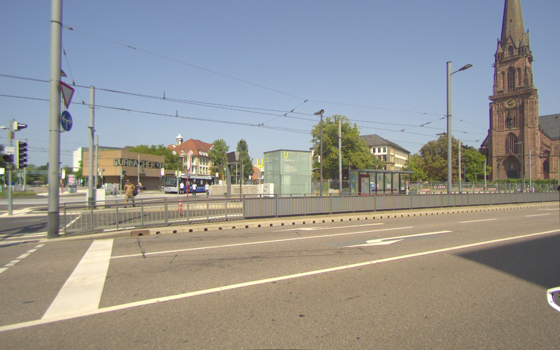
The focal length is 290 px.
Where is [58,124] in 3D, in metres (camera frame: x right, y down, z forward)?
(-6.54, -1.47, 8.39)

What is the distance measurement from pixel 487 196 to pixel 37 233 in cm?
2479

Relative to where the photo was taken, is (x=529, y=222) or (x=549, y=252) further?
(x=529, y=222)

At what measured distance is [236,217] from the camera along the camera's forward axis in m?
11.1

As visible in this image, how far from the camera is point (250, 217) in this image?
439 inches

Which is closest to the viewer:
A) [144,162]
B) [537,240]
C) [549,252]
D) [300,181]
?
[549,252]

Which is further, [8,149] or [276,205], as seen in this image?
[8,149]

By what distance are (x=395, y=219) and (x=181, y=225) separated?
335 inches

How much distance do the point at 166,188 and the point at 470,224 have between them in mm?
41150

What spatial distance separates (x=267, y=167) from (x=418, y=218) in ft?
51.1

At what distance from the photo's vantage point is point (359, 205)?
14248 mm

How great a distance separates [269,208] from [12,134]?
14.3 m

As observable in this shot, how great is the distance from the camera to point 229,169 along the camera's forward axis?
2194 cm

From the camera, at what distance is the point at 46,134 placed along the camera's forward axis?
321 inches

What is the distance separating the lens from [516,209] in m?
17.6

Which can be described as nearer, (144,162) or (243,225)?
(243,225)

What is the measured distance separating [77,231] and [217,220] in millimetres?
4241

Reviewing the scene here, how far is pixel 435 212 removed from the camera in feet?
51.4

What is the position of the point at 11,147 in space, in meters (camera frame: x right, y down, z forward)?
(-13.90, -1.46, 14.75)

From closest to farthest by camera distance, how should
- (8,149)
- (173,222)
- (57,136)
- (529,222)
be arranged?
(57,136) < (173,222) < (529,222) < (8,149)

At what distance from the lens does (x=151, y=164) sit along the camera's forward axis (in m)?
63.2

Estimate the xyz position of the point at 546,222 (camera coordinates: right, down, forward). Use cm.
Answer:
(987, 165, 1072)

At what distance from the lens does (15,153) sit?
14.7m
